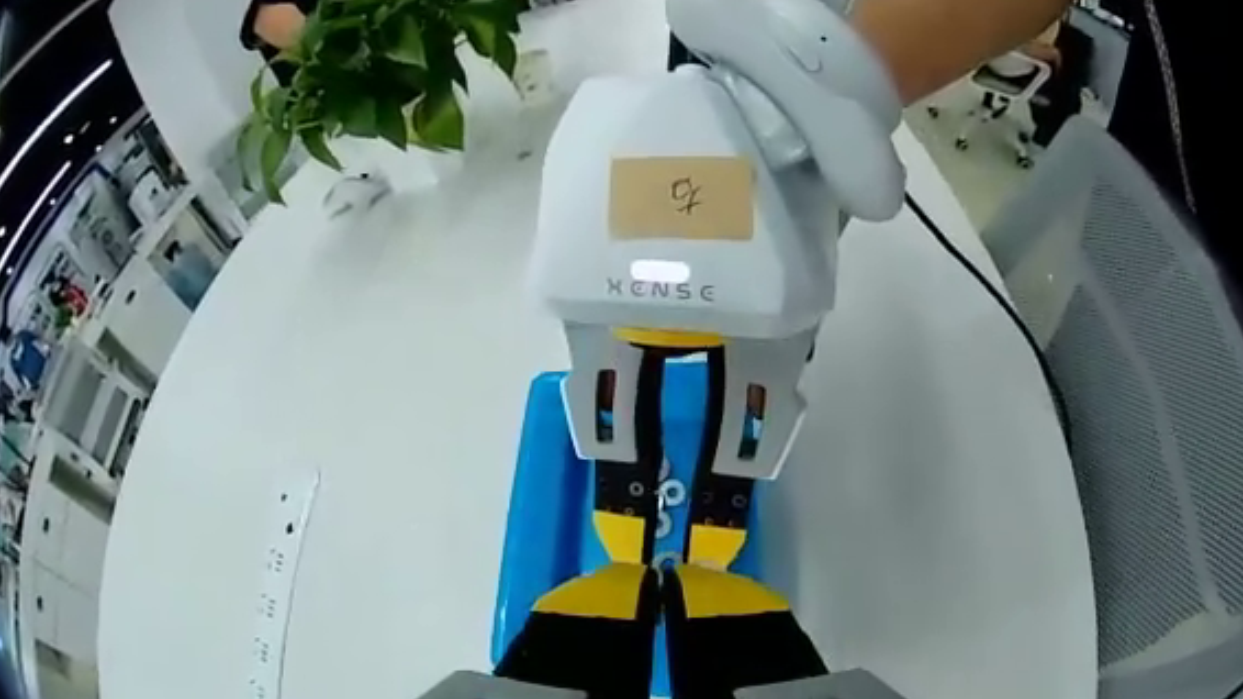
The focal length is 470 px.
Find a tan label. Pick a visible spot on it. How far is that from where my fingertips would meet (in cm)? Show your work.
Where the fingertips would meet: pixel (671, 574), depth ≈ 11.6 cm
Tan label: pixel (688, 198), depth ≈ 7.7 cm
Forward = object depth − fingertip depth = 7.7 − 11.6 = -3.9 cm
Right of the fingertips ≈ 0.2 cm
Down from the fingertips ≈ -8.6 cm
Total distance = √(forward² + right² + down²) = √((-3.9)² + 0.2² + (-8.6)²) = 9.4 cm
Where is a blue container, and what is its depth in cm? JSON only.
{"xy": [552, 546], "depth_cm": 24.5}
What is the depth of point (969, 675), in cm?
16.7
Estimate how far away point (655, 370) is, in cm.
16.3
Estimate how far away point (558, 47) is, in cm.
83.4
